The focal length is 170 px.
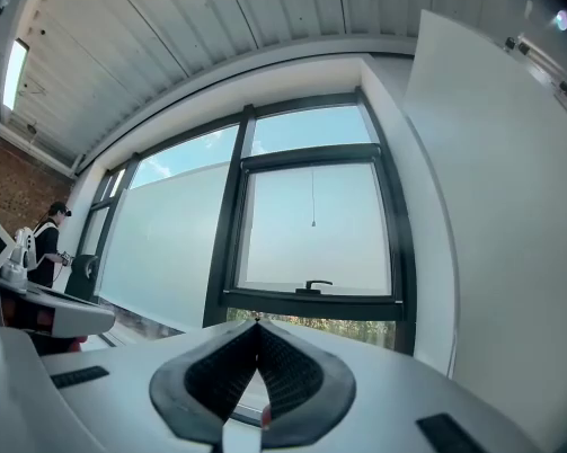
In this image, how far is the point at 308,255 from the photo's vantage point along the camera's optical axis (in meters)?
0.862

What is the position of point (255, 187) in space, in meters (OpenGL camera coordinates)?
(-0.180, 0.256, -1.090)

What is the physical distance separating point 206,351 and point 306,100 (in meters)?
1.659

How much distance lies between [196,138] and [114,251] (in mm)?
1468

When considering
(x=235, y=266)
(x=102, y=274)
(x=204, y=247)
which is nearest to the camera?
(x=235, y=266)

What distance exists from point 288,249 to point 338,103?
123.6cm

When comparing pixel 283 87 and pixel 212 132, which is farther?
pixel 212 132

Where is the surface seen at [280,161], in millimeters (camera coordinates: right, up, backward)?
(-14, 392, -1003)

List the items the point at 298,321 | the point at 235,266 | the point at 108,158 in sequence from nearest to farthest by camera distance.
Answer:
the point at 298,321 → the point at 235,266 → the point at 108,158

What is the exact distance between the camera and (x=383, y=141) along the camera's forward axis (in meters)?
0.890

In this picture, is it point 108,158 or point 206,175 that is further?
point 108,158

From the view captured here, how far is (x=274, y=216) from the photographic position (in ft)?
3.220

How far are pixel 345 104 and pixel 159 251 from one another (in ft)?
6.136

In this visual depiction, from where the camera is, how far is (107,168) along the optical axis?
184.7 cm

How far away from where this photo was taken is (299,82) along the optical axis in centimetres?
114.6

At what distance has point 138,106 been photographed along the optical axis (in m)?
1.318

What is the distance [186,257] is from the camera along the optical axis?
98.7cm

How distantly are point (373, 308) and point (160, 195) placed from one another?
1.739 metres

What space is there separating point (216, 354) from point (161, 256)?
4.303ft

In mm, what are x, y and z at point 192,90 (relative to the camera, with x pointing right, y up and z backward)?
(-774, 1256, -1180)

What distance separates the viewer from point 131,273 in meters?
1.072

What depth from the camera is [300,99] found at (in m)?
1.286
